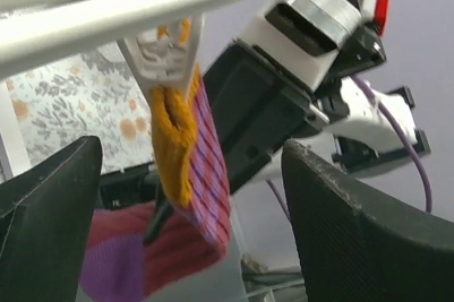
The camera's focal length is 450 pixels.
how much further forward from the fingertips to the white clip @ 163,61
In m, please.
about 0.03 metres
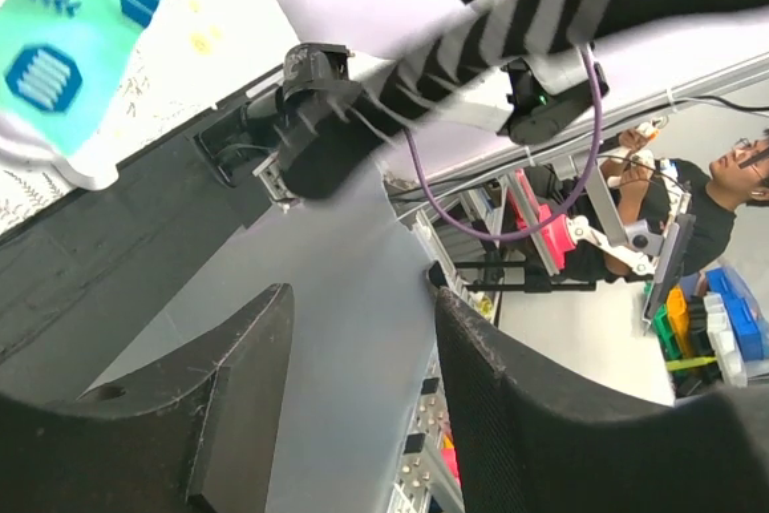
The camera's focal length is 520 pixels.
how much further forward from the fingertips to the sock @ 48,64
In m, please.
about 0.25 metres
